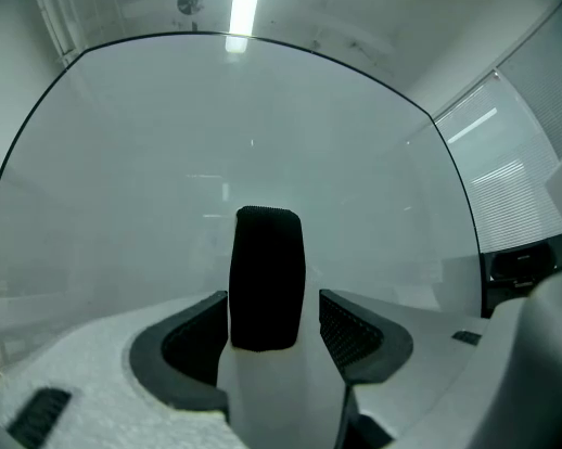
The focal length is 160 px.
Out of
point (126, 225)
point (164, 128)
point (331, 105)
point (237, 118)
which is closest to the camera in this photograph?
point (126, 225)

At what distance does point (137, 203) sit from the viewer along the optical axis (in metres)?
0.12

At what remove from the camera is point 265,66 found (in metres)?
0.21

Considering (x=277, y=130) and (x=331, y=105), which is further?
(x=331, y=105)

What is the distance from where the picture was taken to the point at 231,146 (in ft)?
0.52

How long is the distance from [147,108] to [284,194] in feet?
0.66

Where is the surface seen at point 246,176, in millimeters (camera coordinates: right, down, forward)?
(-34, -48, 157)

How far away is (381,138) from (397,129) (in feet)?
0.33

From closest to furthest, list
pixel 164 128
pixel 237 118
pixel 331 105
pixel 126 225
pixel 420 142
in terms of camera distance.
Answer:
pixel 126 225, pixel 164 128, pixel 237 118, pixel 331 105, pixel 420 142

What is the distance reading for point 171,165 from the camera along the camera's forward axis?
135mm

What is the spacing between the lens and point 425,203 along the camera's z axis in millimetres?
255

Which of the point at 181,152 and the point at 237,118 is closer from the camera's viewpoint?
the point at 181,152

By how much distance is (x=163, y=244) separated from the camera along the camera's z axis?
4.77 inches

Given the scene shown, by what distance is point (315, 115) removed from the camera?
21.0 cm

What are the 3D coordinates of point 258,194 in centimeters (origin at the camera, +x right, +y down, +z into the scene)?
(-2.2, -2.9, 15.7)

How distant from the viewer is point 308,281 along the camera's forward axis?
15.3 cm

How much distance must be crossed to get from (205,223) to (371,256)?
186mm

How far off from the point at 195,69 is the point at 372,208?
1.081 feet

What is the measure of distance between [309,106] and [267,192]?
0.544ft

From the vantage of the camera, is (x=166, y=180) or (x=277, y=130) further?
(x=277, y=130)

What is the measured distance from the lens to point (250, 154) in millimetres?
163

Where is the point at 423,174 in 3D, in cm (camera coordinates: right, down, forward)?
(30.7, -10.3, 27.9)
